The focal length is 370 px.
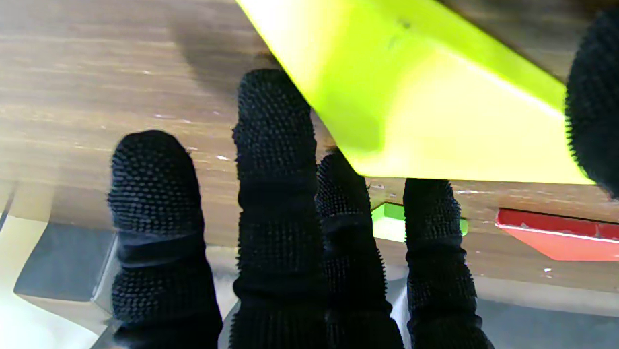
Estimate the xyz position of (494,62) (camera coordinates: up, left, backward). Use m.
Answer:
(0.022, -0.037, -0.072)

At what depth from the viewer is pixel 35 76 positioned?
11.9 centimetres

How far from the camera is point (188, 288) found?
3.64 inches

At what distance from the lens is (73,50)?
0.102 m

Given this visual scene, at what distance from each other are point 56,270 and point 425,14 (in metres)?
0.659

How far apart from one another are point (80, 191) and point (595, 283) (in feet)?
1.513

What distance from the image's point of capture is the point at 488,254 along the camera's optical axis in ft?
0.915

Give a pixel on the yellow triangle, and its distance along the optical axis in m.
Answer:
(408, 98), 0.083 m

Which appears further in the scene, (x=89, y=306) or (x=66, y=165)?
(x=89, y=306)

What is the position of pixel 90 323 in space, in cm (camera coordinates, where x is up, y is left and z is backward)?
(-22.2, 32.4, -56.3)

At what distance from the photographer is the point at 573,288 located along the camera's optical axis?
390 mm

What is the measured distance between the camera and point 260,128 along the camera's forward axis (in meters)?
0.092

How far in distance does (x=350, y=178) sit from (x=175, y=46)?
0.218ft

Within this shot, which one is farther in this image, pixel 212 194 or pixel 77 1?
pixel 212 194

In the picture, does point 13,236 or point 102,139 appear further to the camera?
point 13,236

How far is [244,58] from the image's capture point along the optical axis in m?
0.092

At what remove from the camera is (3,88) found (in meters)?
0.132

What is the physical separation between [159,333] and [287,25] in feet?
0.249
